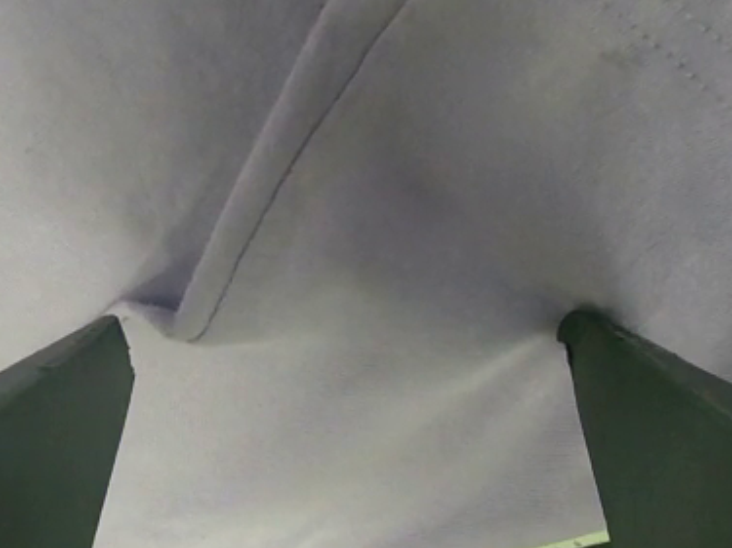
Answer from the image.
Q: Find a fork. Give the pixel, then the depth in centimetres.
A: Can't see any fork
